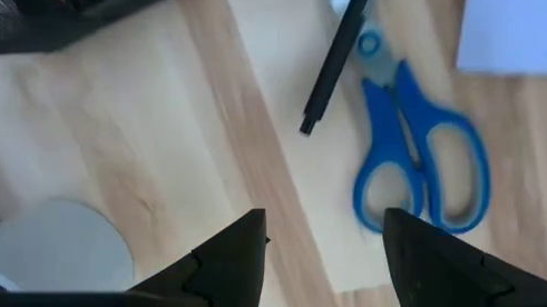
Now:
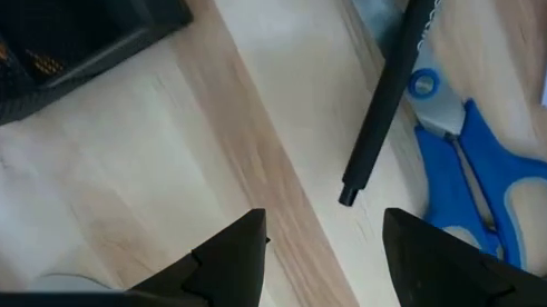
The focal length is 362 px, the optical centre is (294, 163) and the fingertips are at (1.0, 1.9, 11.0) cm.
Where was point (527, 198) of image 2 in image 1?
[446, 142]
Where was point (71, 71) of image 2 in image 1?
[94, 8]
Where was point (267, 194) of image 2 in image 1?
[244, 129]
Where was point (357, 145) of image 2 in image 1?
[316, 85]
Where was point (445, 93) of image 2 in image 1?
[384, 52]
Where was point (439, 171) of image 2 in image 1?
[379, 115]
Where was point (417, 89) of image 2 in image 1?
[363, 46]
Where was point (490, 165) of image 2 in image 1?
[418, 112]
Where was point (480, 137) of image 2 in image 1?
[410, 90]
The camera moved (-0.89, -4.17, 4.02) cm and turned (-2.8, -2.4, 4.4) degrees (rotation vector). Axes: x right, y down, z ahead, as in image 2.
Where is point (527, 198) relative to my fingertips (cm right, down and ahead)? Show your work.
In image 1: (446, 142)
Lens distortion: small
With the camera's turn undone = (446, 142) rotated by (2.8, 2.4, -4.4) degrees = (462, 111)
Parallax in y = 111 - 198 = -87 px
Pixels from centre = 111 - 163 = -52 px
Depth = (focal length * move down - pixels from centre * move ahead) / parallax = (362 * (-4.17) - (-52) * 4.02) / (-87) = (-1509.54 - (-209.04)) / (-87) = -1300.5 / (-87) = 14.9 cm
Right of the camera = (x - centre x) * depth / focal length = (527 - 294) * 14.9 / 362 = 9.6 cm
Down from the camera = (y - centre y) * depth / focal length = (198 - 163) * 14.9 / 362 = 1.4 cm
Offset = (right, down, depth) - fingertips = (9.6, 1.4, 14.9) - (1.0, 1.9, 11.0) = (8.6, -0.5, 3.9) cm
Would closing now pinch that exact spot? no
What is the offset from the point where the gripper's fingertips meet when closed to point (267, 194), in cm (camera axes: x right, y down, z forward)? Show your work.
In image 1: (244, 129)
Lens distortion: small
With the camera's turn undone = (244, 129) rotated by (2.8, 2.4, -4.4) degrees = (256, 115)
Parallax in y = 115 - 194 = -79 px
Pixels from centre = 115 - 163 = -48 px
Depth = (focal length * move down - pixels from centre * move ahead) / parallax = (362 * (-4.17) - (-48) * 4.02) / (-79) = (-1509.54 - (-192.96)) / (-79) = -1316.58 / (-79) = 16.7 cm
Right of the camera = (x - centre x) * depth / focal length = (267 - 294) * 16.7 / 362 = -1.2 cm
Down from the camera = (y - centre y) * depth / focal length = (194 - 163) * 16.7 / 362 = 1.4 cm
Offset = (right, down, depth) - fingertips = (-1.2, 1.4, 16.7) - (1.0, 1.9, 11.0) = (-2.2, -0.5, 5.7) cm
Would closing now pinch that exact spot? no
